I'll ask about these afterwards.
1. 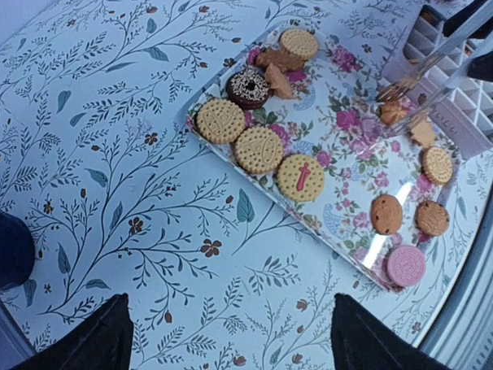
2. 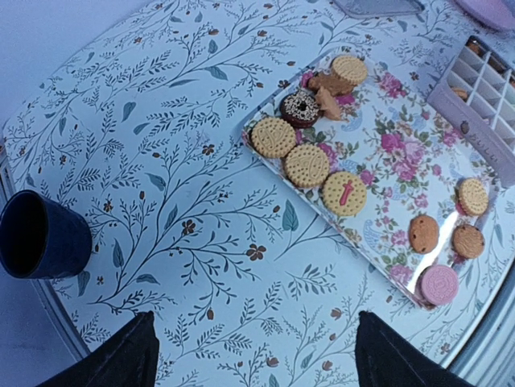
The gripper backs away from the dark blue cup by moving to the right.
